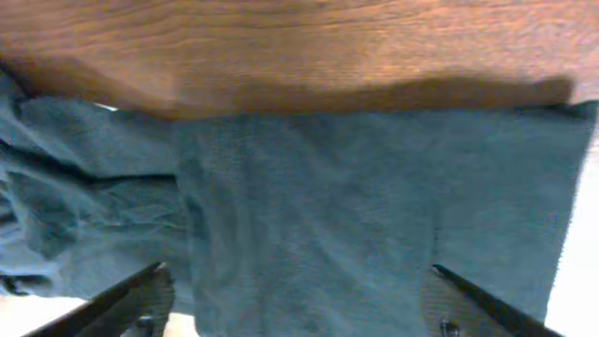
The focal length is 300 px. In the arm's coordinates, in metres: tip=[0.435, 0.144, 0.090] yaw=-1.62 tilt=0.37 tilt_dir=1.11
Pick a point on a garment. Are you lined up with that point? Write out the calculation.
Garment: at (298, 212)
Where the gripper would land: (352, 181)
Gap right in the picture ≈ -0.033 m
Gap up in the picture ≈ -0.024 m
Picture right, in the arm's axes = (cos(yaw), sin(yaw)) = (cos(-1.62), sin(-1.62)) = (-0.049, -0.999)
Picture up, in the arm's axes = (-sin(yaw), cos(yaw)) = (0.999, -0.049)
Move = gap right · picture right + gap up · picture up = -0.033 · (-0.049, -0.999) + (-0.024) · (0.999, -0.049) = (-0.022, 0.034) m
Target = tip + move = (0.435, 0.144) + (-0.022, 0.034) = (0.413, 0.178) m
Distance to move = √((-0.022)² + 0.034²) = 0.040 m
Lined up (within 0.02 m)? 0.040 ≥ 0.02, so no
